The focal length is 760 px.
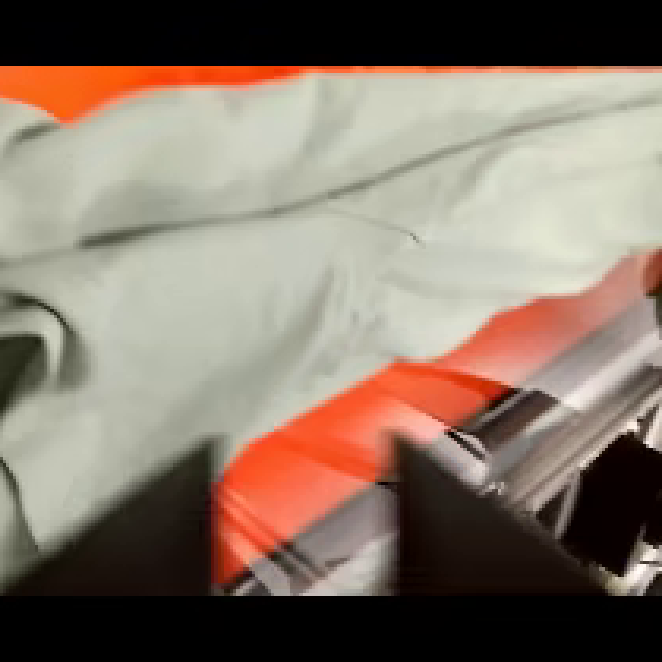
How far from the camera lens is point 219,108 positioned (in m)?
0.29

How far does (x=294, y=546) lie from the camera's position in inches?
19.25

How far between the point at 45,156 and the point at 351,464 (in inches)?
11.97

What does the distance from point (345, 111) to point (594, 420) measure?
1.903 ft

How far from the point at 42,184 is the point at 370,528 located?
1.241 ft

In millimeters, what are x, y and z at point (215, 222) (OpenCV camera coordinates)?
(-48, -46, 316)

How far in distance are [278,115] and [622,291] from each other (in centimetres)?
49.5

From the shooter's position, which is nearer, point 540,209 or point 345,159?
point 345,159

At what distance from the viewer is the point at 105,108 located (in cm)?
26.2

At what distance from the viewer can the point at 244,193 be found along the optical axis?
32.3cm

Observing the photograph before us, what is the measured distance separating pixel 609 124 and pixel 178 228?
0.34 metres

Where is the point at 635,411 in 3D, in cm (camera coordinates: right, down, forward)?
(33.7, 8.9, 85.2)

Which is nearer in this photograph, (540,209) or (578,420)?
(540,209)

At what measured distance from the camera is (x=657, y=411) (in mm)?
923

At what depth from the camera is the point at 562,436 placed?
2.571ft

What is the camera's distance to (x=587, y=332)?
0.70m

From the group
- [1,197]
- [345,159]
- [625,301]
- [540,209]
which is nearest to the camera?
[1,197]

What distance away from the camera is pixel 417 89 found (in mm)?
374

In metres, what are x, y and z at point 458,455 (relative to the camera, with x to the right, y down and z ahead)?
(0.102, 0.099, 0.607)

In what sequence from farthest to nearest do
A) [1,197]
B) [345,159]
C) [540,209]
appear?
[540,209], [345,159], [1,197]

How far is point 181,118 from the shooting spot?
28.4cm

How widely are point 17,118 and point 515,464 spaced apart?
22.78 inches
